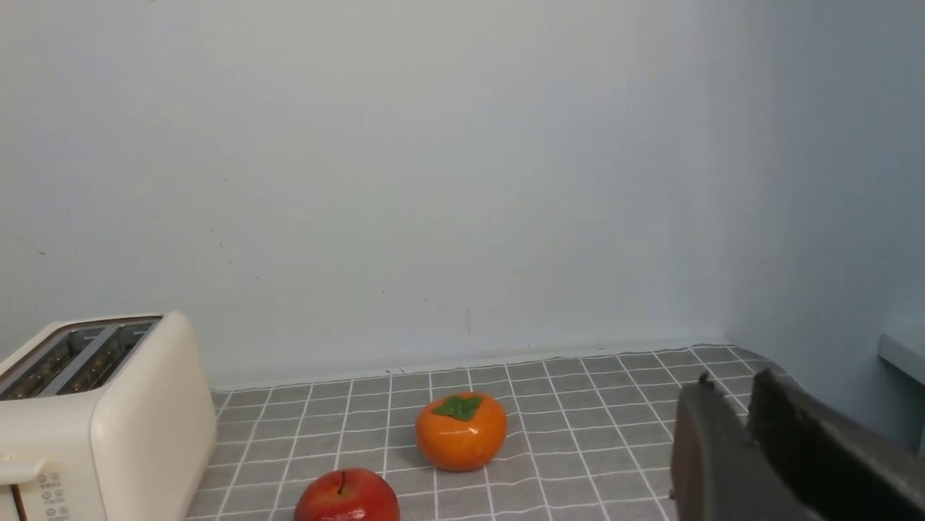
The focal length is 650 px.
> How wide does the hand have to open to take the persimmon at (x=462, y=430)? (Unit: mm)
85 millimeters
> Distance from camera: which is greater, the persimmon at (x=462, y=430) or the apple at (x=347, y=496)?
The persimmon
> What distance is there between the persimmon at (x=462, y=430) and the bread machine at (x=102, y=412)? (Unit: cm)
28.6 centimeters
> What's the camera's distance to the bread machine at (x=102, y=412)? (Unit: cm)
43.5 centimeters
